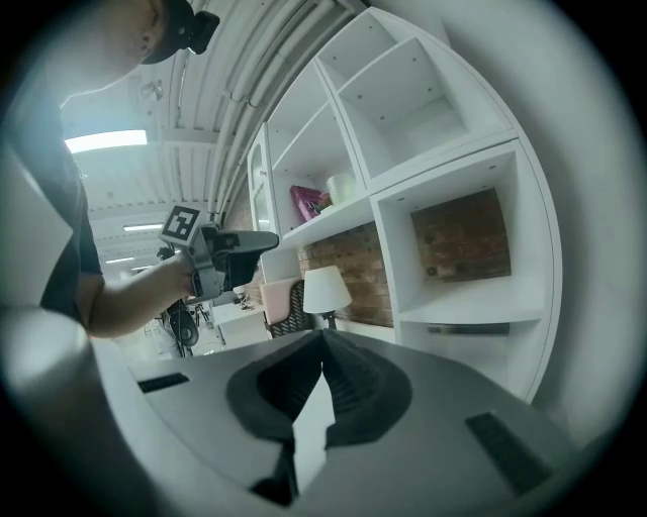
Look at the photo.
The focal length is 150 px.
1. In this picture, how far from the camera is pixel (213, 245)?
20.3 centimetres.
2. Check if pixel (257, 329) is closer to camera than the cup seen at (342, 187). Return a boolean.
False
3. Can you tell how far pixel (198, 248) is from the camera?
18.8 centimetres.
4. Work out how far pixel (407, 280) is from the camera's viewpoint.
32.1 centimetres.
